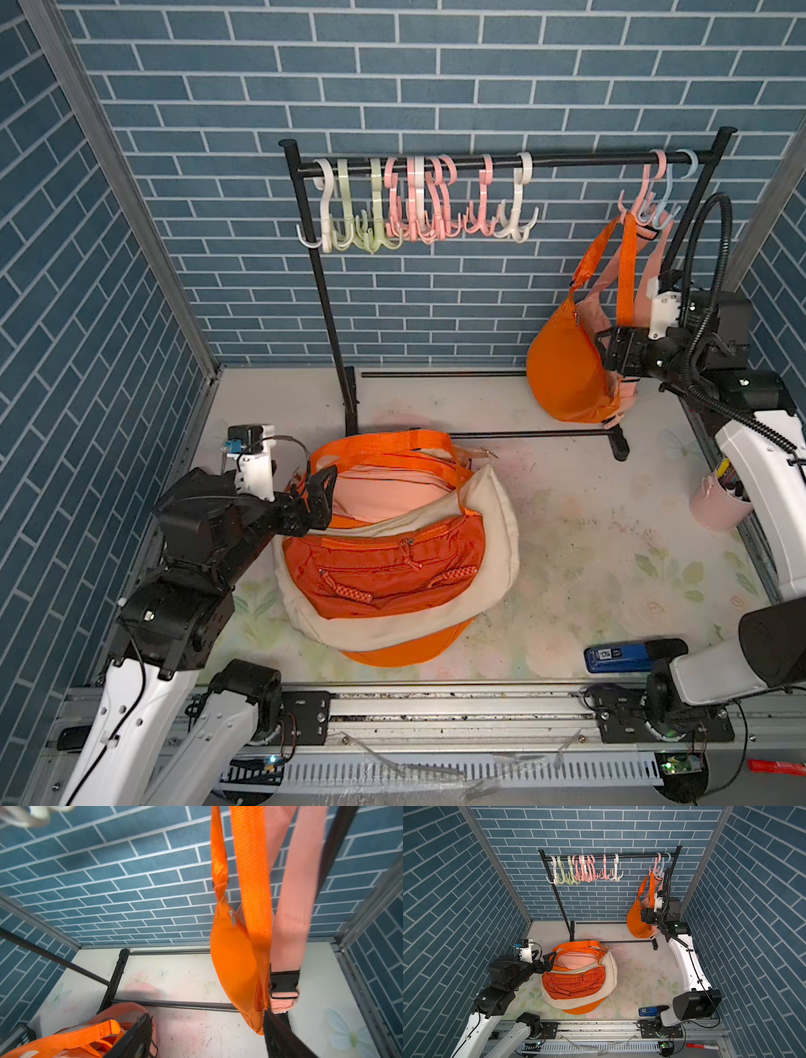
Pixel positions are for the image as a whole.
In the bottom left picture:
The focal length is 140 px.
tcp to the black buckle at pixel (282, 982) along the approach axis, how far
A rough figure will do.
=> 110 mm
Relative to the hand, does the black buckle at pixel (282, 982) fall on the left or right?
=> Right
